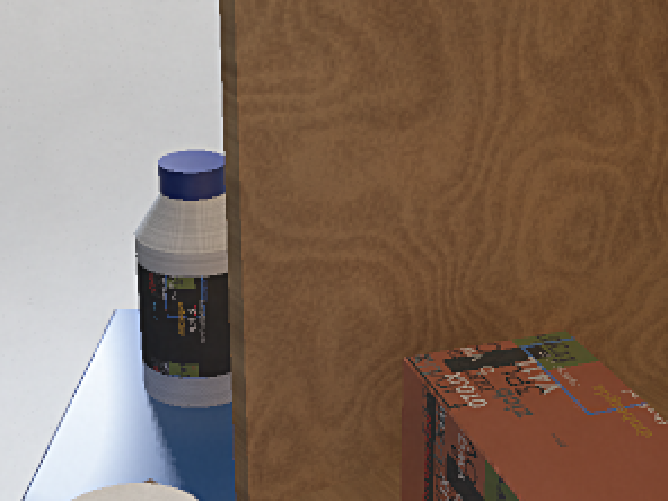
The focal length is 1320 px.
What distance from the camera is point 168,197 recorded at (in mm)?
586

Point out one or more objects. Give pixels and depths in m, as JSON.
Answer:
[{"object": "bottle", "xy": [186, 283], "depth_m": 0.585}]

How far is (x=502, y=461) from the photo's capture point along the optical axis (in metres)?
0.41

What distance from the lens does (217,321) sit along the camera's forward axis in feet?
1.95

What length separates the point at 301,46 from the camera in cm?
45.1

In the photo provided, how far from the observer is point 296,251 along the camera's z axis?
47.9 cm

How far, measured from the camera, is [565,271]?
55.0cm
